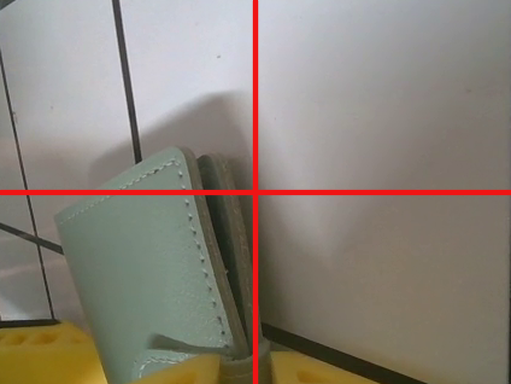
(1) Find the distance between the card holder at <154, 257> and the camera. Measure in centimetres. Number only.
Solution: 10.9
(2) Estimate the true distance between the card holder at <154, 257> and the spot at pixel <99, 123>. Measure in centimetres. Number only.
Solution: 5.9
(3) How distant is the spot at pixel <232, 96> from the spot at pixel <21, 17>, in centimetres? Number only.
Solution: 11.7
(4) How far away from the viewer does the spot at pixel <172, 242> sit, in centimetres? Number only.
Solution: 10.2
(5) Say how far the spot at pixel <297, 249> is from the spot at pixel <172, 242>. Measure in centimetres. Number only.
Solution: 2.7
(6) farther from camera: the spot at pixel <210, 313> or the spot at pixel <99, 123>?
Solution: spot at pixel <99, 123>
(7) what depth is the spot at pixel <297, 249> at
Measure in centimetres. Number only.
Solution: 9.9
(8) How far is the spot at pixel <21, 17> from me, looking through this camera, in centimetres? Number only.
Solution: 17.4
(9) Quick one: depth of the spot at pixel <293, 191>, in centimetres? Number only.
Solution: 9.7
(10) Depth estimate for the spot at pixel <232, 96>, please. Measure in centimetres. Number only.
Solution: 10.3
